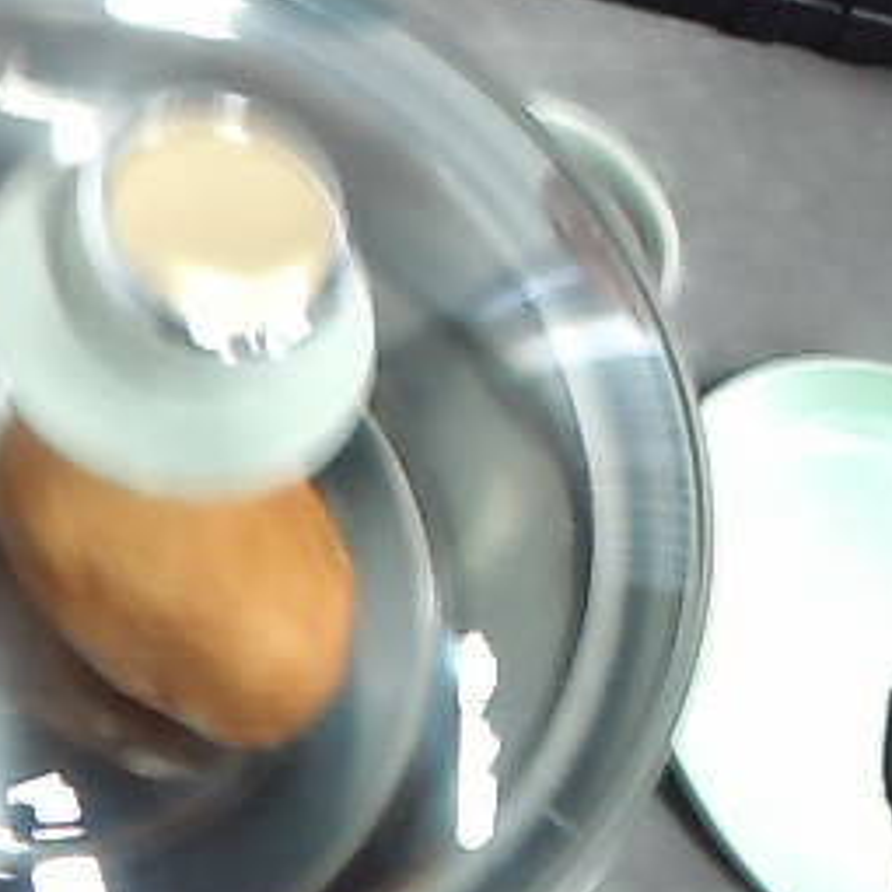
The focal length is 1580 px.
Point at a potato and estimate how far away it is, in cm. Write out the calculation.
Location: (208, 610)
Endpoints: (6, 558), (348, 632)
Size in pixels = √((348 - 6)² + (632 - 558)²) = 350 px
True size ≈ 7.6 cm
Distance from the camera = focal length · true size / size in pixels = 1580 · 7.6 / 350 = 34.3 cm
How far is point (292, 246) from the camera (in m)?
0.259
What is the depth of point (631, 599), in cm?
33.1
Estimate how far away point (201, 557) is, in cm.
33.0
